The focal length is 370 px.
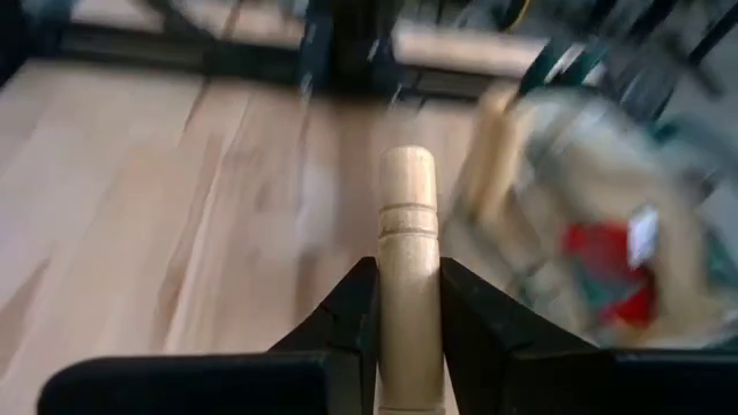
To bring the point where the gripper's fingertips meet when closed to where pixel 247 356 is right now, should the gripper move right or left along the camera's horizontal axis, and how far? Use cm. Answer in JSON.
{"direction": "left", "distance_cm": 2.3}

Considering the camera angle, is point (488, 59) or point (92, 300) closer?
point (92, 300)

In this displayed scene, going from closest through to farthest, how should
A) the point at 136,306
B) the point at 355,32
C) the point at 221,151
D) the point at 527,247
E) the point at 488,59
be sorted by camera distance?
the point at 527,247 < the point at 136,306 < the point at 221,151 < the point at 355,32 < the point at 488,59

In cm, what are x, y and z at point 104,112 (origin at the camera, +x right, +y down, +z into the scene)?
(-27.7, -9.7, 37.7)

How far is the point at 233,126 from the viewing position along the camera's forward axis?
39.4 cm

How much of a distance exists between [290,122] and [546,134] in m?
0.257

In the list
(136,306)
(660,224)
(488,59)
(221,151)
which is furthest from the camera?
(488,59)

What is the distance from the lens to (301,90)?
0.440 m

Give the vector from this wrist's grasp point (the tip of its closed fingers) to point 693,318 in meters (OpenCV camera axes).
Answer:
(0.176, 0.047, 0.108)

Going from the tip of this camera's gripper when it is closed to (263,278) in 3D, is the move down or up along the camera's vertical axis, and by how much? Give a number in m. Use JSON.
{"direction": "down", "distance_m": 0.040}

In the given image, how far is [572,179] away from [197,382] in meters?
0.329

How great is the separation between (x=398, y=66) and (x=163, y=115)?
0.889 ft

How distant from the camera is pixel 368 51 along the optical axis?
427mm

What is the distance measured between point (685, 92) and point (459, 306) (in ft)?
9.398

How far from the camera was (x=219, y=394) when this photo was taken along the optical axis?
36 millimetres

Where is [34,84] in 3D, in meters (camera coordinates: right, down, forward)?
(-0.353, -0.126, 0.382)

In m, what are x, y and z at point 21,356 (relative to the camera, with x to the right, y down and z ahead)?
(-0.237, 0.100, 0.248)

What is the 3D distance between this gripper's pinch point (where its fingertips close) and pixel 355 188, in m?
0.268

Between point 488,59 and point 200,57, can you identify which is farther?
point 488,59

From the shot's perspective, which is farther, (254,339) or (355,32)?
(355,32)

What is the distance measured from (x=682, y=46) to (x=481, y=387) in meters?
3.334

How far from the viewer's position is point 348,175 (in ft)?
1.248

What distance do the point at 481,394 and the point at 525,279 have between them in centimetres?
17.7

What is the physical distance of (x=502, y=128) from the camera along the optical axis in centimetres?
22.2

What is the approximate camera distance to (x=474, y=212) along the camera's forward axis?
258 millimetres

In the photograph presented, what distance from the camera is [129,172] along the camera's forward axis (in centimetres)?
34.2

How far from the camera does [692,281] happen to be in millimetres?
221
